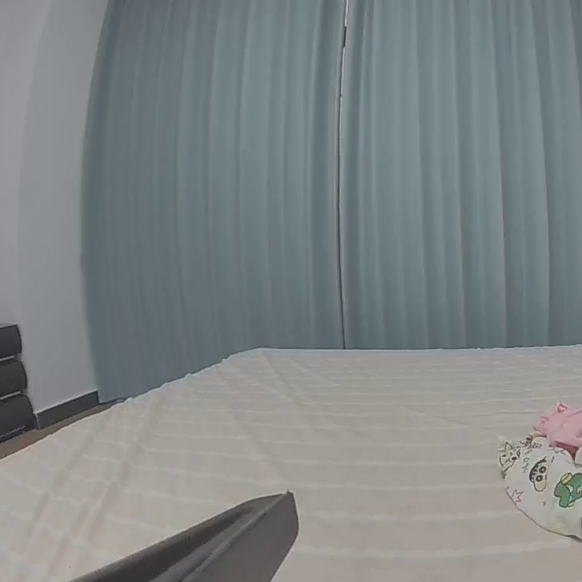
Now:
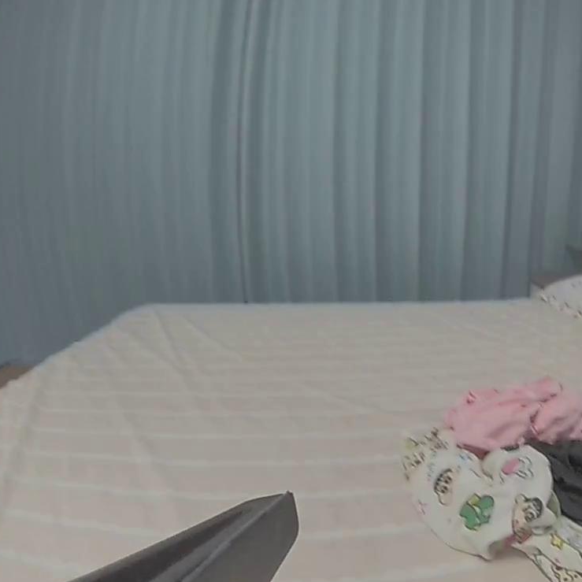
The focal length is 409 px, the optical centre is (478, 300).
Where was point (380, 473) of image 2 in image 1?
[478, 473]
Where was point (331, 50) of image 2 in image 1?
[418, 121]
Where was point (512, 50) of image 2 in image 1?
[581, 109]
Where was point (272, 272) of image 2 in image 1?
[370, 323]
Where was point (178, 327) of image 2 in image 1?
[285, 365]
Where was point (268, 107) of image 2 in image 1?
[364, 174]
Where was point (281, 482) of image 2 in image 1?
[387, 477]
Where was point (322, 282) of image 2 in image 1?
[416, 332]
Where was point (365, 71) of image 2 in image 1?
[449, 138]
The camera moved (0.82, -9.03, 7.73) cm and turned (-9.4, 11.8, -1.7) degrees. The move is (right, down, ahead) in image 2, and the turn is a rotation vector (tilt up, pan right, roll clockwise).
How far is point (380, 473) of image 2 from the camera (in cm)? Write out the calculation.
Same point in image 1: (478, 473)
Lens distortion: too large to triangulate
Estimated depth ≈ 58.7 cm
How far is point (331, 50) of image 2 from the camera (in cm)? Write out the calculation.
Same point in image 1: (418, 121)
Lens distortion: too large to triangulate
Estimated depth ≈ 151.0 cm
